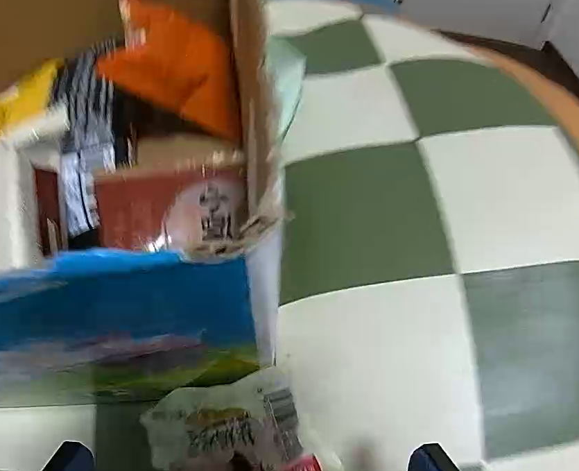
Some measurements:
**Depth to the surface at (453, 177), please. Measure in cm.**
approx. 19.1 centimetres

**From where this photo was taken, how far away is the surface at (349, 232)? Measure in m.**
approx. 0.184 metres

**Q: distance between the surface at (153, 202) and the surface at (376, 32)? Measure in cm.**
approx. 20.9 centimetres

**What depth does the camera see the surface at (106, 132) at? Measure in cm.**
approx. 19.4 centimetres

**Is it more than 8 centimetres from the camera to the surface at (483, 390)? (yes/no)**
yes

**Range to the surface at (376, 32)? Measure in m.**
approx. 0.281 metres

